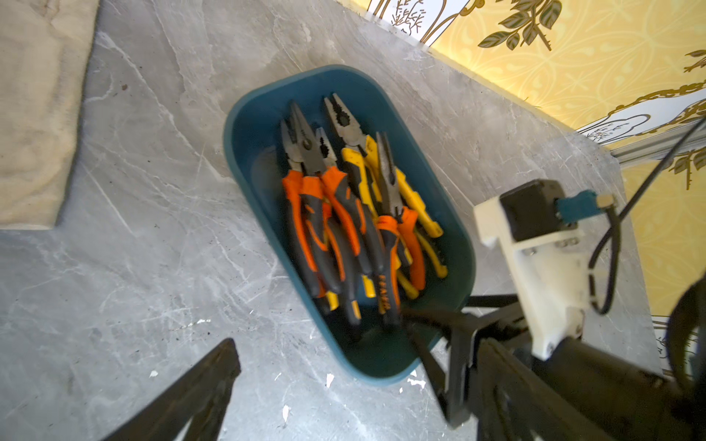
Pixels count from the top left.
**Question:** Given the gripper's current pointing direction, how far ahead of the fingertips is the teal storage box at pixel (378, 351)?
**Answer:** 74 millimetres

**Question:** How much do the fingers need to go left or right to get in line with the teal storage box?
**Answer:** right 20 millimetres

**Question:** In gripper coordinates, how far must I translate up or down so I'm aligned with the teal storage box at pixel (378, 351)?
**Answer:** down 104 millimetres

